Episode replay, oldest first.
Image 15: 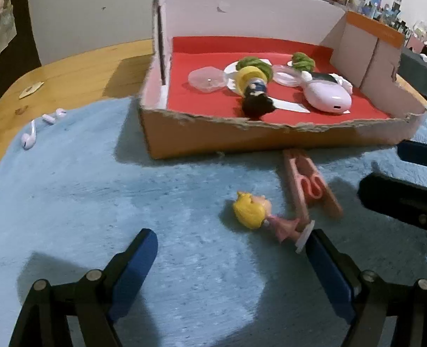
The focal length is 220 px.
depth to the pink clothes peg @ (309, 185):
13 cm
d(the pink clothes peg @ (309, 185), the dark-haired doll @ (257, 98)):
8 cm
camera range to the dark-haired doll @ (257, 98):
16 cm
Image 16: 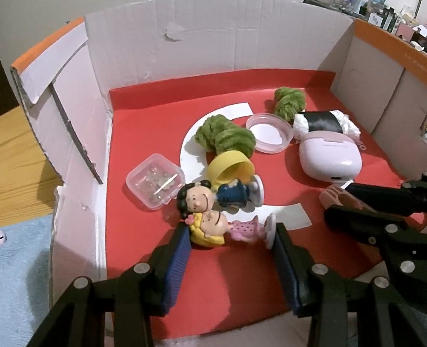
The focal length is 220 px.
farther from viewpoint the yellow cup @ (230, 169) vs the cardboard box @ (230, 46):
The cardboard box
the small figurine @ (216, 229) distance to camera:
11 cm
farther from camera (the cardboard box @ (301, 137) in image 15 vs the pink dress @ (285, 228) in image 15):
The cardboard box
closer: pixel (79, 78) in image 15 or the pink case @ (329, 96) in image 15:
The pink case @ (329, 96) in image 15
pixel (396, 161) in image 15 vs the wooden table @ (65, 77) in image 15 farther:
The wooden table @ (65, 77) in image 15
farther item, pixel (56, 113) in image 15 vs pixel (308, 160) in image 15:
Pixel (56, 113) in image 15
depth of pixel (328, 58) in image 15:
29 cm
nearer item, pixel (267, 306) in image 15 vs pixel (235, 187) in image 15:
Pixel (267, 306) in image 15
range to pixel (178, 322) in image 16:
9 cm
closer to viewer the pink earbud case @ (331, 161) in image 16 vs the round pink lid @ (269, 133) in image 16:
The pink earbud case
